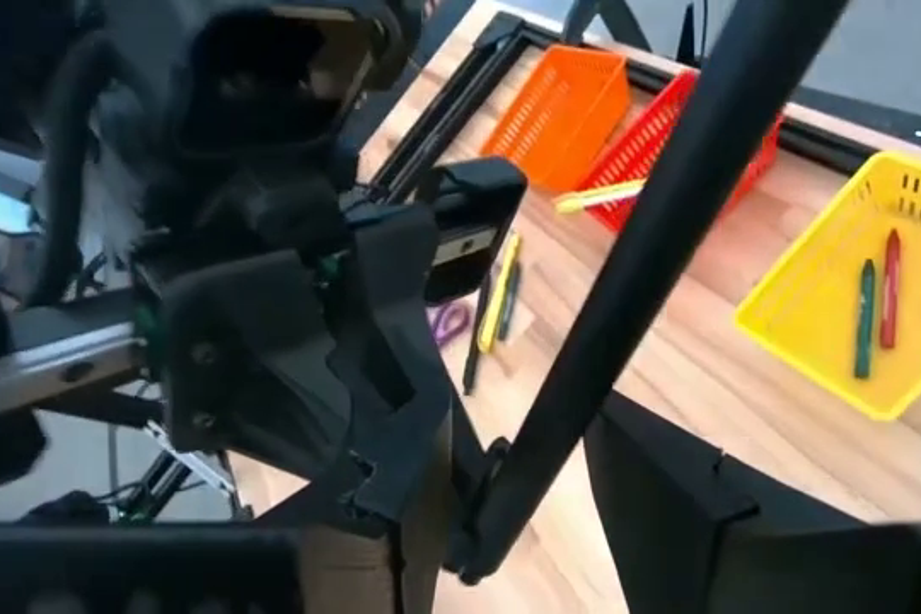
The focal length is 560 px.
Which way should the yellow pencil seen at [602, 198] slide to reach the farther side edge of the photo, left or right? left
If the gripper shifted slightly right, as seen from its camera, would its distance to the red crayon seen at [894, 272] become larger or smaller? smaller
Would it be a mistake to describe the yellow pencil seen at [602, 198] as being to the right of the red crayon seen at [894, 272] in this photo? yes
